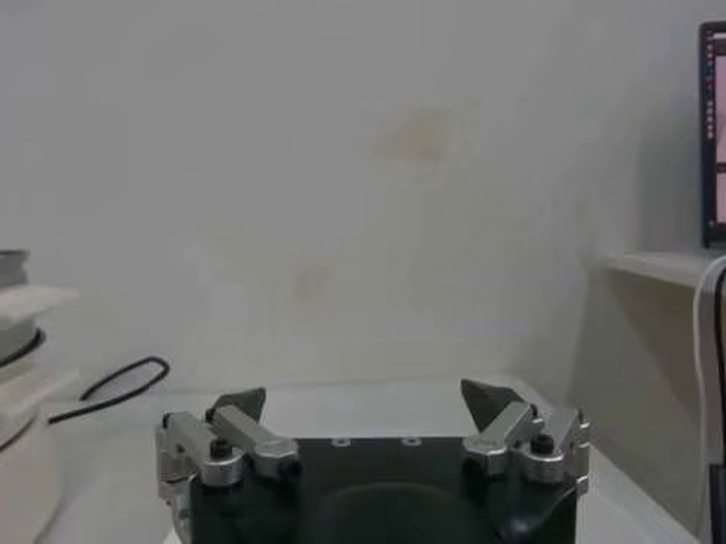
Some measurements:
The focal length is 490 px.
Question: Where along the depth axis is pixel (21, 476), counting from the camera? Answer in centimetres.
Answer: 33.9 cm.

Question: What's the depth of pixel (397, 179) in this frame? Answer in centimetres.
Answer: 63.7 cm.

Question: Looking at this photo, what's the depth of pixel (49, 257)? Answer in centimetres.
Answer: 61.5 cm.

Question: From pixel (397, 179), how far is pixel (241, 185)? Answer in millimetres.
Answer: 200 mm.

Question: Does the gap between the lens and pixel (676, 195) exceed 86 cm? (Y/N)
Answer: N.

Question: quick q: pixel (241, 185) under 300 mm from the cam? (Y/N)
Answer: N.

